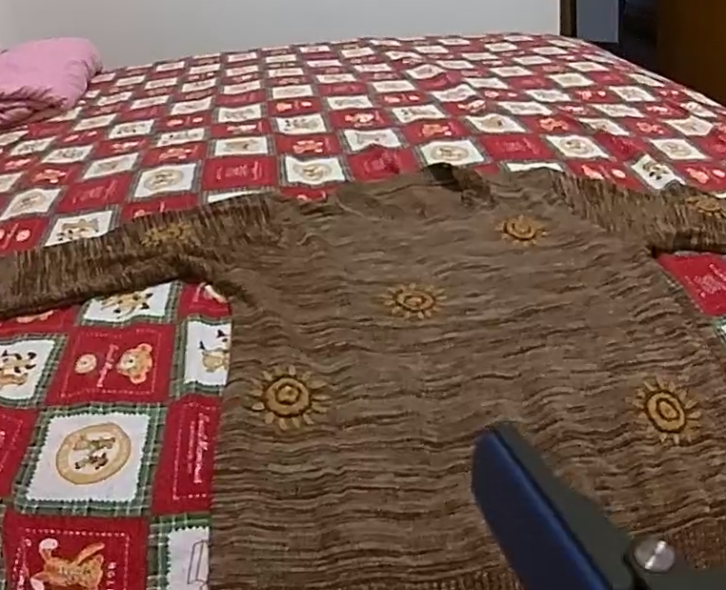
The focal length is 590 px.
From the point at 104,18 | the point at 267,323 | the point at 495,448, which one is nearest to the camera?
the point at 495,448

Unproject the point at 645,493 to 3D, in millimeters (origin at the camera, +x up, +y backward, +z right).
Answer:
(-124, -327, 186)

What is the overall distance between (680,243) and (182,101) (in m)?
0.922

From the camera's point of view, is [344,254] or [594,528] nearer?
[594,528]

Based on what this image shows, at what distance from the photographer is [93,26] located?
1.968 m

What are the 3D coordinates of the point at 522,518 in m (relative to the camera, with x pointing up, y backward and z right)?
(-0.040, -0.099, 0.031)

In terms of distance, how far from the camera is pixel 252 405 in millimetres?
381

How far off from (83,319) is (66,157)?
0.500m

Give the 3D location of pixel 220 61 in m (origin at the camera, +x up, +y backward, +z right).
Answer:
(0.604, -1.388, -0.349)

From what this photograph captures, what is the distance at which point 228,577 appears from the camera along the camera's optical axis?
0.289 metres

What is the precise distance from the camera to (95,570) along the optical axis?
0.283 meters

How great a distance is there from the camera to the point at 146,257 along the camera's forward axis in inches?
21.43

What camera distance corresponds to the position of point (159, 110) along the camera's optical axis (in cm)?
101.6

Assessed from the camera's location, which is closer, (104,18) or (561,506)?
(561,506)

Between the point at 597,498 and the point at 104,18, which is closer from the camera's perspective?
the point at 597,498

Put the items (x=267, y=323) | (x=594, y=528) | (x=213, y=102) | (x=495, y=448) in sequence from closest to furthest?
(x=594, y=528) < (x=495, y=448) < (x=267, y=323) < (x=213, y=102)

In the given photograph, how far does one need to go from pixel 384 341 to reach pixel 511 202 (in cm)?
27.2

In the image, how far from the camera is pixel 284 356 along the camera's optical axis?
42.0 centimetres

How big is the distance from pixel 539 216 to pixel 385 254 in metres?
0.180

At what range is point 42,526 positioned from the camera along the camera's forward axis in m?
0.297

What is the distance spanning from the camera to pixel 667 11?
8.850ft

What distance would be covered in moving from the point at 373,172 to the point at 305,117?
25.5 centimetres

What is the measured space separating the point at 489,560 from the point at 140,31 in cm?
232.1
